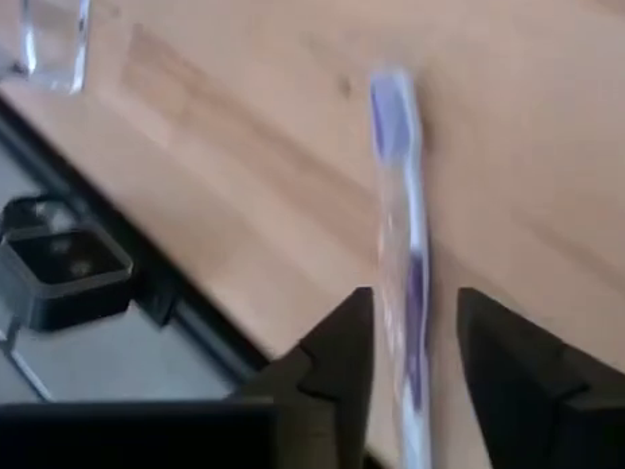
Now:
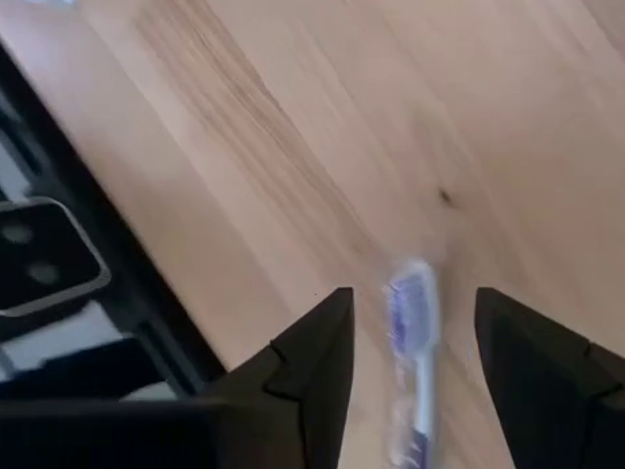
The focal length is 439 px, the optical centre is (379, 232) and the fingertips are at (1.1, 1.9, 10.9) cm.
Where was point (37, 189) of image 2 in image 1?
[79, 226]
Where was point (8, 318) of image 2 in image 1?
[55, 295]
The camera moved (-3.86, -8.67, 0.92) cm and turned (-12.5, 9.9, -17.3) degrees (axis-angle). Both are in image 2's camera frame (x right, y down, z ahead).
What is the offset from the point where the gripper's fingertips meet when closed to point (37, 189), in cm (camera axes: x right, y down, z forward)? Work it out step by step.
Match in image 1: (79, 226)
Lens distortion: small
Without the rotation = (79, 226) rotated by (12.5, -9.9, 17.3) degrees = (-34, -2)
Shift in y = -2 − 189 = -191 px
Pixels from centre = -2 − 232 = -234 px
Depth = (focal length × move down − pixels from centre × move ahead) / shift = (439 × (-8.67) − (-234) × 0.92) / (-191) = (-3806.13 − (-215.28)) / (-191) = -3590.85 / (-191) = 18.8 cm
Right of the camera ≈ -14.8 cm
Down from the camera ≈ -1.9 cm
From the fingertips = (right, down, depth) − fingertips = (-14.8, -1.9, 18.8) − (1.1, 1.9, 10.9) = (-15.9, -3.8, 7.9) cm
If I closed now, would that point be between the fingertips? no
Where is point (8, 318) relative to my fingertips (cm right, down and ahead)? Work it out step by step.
Match in image 1: (55, 295)
Lens distortion: small
Without the rotation = (55, 295) rotated by (12.5, -9.9, 17.3) degrees = (-78, 72)
Shift in y = 72 − 318 = -246 px
Pixels from centre = 72 − 232 = -160 px
Depth = (focal length × move down − pixels from centre × move ahead) / shift = (439 × (-8.67) − (-160) × 0.92) / (-246) = (-3806.13 − (-147.2)) / (-246) = -3658.93 / (-246) = 14.9 cm
Right of the camera = (x − centre x) × depth / focal length = (8 − 379) × 14.9 / 439 = -12.6 cm
Down from the camera = (y − centre y) × depth / focal length = (318 − 232) × 14.9 / 439 = 2.9 cm
From the fingertips = (right, down, depth) − fingertips = (-12.6, 2.9, 14.9) − (1.1, 1.9, 10.9) = (-13.7, 1.0, 4.0) cm
If I closed now, would that point be between the fingertips? no
